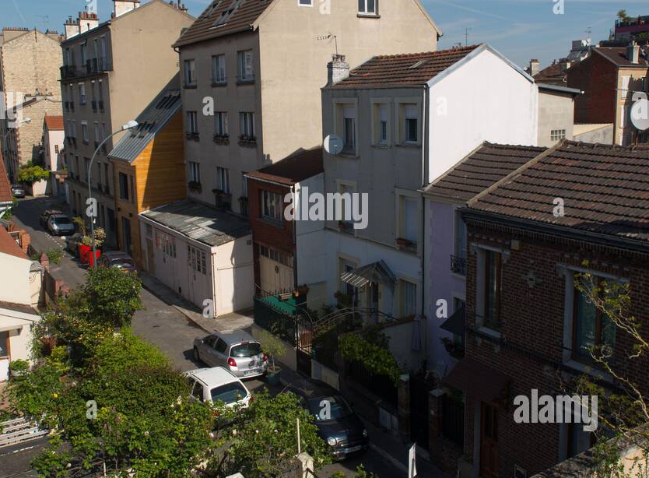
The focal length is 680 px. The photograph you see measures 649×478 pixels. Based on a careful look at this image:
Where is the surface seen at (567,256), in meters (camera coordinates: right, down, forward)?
(4.69, 0.34, 13.02)

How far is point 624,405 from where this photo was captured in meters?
11.5

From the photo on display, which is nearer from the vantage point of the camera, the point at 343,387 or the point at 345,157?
the point at 343,387

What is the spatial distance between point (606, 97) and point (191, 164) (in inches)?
1316

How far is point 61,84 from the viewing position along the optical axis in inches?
1959

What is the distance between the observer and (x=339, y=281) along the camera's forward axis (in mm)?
24863

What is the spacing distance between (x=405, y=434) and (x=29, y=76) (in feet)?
222

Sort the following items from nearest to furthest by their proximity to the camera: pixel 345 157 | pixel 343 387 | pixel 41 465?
pixel 41 465
pixel 343 387
pixel 345 157

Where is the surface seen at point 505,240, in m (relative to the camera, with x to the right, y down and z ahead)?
(3.87, 0.04, 14.44)

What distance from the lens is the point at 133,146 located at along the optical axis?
3775 cm

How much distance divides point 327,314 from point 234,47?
13482 mm

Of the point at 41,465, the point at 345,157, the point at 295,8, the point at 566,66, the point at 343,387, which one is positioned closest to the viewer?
the point at 41,465

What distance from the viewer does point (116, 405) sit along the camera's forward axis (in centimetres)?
1217

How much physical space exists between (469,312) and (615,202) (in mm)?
4093

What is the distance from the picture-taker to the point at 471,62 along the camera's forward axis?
2066 cm

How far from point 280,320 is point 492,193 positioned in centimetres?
1068

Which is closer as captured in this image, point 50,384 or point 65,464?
point 65,464

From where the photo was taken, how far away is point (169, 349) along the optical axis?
25.0m

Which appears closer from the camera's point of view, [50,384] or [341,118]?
[50,384]

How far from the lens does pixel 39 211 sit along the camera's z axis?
5539 cm

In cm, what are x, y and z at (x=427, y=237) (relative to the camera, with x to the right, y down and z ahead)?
(310, -6, 2028)

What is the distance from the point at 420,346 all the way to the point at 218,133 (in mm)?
16862

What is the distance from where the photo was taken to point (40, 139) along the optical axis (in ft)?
225
